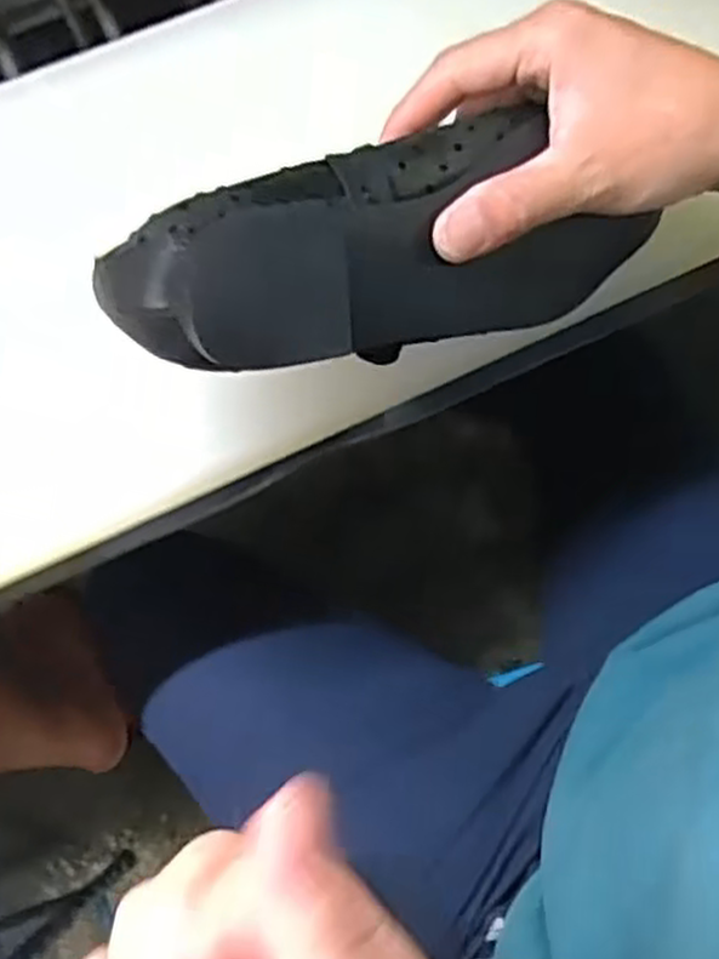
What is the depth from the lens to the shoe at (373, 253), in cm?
36.3
